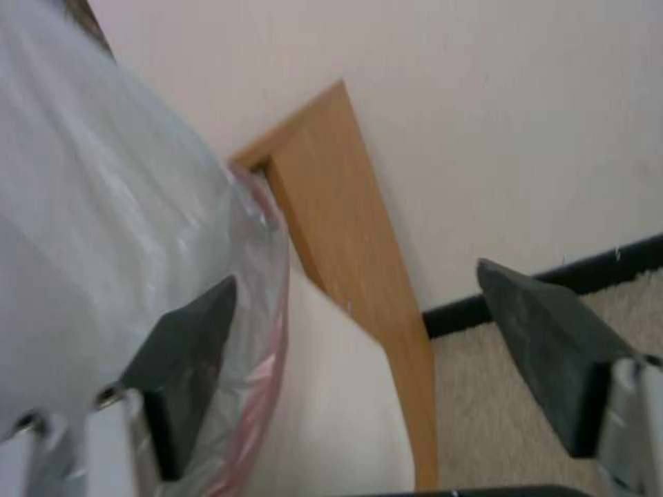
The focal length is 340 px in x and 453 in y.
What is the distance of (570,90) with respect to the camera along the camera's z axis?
55.4 cm

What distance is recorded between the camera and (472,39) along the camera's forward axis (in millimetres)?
555

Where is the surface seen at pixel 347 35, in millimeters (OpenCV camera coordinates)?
(27, -280, 587)

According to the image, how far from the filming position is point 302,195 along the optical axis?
331 mm

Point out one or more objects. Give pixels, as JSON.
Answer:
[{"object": "bag", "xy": [103, 208]}]

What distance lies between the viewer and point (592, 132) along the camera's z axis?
0.569 meters

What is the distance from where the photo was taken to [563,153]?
588mm

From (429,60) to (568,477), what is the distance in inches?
20.06

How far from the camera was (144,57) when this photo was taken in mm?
673

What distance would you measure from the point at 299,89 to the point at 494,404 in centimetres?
54.0

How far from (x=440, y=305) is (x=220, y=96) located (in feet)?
1.841

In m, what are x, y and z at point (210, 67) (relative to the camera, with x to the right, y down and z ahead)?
(-0.235, -0.265, 0.651)

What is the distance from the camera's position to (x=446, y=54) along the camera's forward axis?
570 millimetres

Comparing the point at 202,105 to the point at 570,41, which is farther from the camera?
the point at 202,105

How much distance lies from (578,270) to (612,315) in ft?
0.287

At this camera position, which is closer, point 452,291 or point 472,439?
point 472,439

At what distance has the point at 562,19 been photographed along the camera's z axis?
1.717 feet

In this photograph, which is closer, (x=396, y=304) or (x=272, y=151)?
(x=272, y=151)
